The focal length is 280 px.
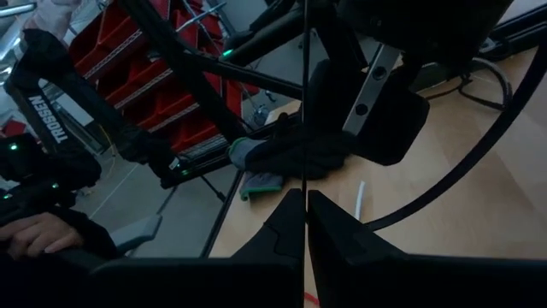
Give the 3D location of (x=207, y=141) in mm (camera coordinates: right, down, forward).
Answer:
(-619, -108, 2477)

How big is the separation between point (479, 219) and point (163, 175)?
2.152 feet

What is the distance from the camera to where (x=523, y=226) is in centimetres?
22.2

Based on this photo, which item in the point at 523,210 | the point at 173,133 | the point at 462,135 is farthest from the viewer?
the point at 173,133

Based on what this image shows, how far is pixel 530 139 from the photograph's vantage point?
275 mm

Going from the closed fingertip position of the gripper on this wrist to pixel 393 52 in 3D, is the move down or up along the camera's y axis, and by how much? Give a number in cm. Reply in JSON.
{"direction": "up", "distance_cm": 6.8}

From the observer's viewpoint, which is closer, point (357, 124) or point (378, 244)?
point (378, 244)

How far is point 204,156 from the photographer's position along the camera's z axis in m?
0.69

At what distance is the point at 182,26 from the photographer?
210.9cm

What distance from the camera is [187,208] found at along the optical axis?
2279 mm

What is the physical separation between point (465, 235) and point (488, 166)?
8.6cm

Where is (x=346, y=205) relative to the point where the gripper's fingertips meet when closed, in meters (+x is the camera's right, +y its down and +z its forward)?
(0.076, 0.046, 0.234)

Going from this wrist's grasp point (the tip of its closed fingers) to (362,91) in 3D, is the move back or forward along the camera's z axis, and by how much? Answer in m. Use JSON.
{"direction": "forward", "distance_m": 0.043}

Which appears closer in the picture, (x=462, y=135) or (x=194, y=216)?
(x=462, y=135)

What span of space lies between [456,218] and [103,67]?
2611 millimetres

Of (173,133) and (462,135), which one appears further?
(173,133)

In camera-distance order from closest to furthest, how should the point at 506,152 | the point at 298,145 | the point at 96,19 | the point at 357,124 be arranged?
the point at 357,124 < the point at 506,152 < the point at 298,145 < the point at 96,19

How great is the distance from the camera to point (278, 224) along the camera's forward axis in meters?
0.07

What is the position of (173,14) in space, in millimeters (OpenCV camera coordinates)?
(-803, -1073, 2132)

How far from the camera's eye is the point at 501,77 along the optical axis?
1.052 ft

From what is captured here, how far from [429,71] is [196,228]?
1858 mm

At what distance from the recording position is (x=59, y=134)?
0.48m

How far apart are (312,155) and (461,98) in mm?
216

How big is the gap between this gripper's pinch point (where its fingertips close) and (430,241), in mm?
204

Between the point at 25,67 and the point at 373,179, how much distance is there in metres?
0.60

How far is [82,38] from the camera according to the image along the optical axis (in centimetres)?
221.7

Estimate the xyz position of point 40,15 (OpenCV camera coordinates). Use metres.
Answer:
(-1.712, -0.998, 1.988)
